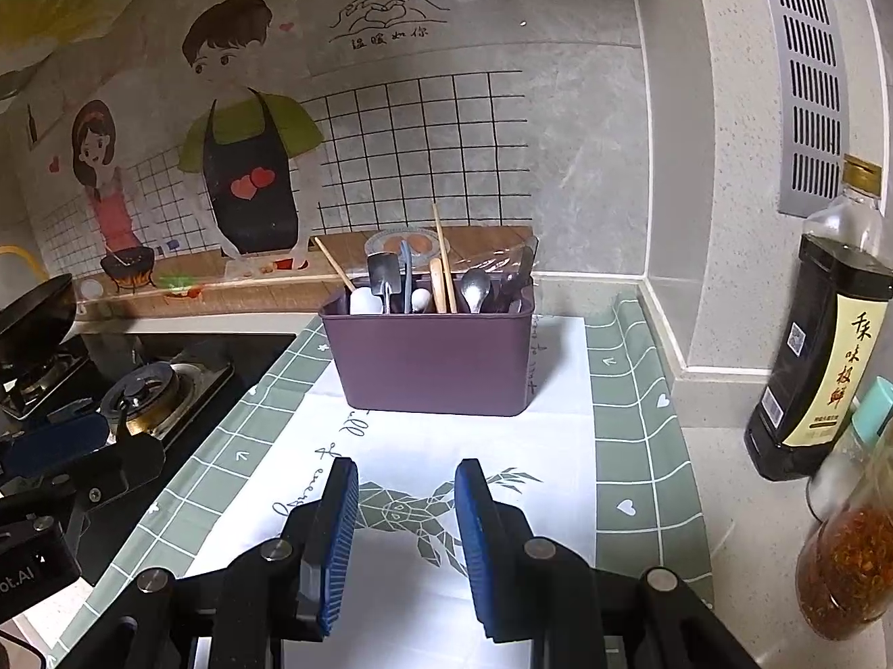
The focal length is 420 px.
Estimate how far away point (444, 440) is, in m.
0.368
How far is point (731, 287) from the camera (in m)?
0.254
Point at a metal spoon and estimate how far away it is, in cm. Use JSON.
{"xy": [475, 284], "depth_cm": 39.1}
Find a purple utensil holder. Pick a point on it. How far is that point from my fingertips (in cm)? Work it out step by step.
Where the fingertips would meet: at (409, 479), depth ≈ 12.9 cm
Purple utensil holder: at (438, 364), depth ≈ 36.5 cm
Ahead = object depth - fingertip depth = 36.5 - 12.9 = 23.6 cm
Right of the fingertips ≈ 2.8 cm
Down from the fingertips ≈ -3.6 cm
Straight-line distance = √(ahead² + right² + down²) = √(23.6² + 2.8² + (-3.6)²) = 24.0 cm
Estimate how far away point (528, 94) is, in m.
0.381
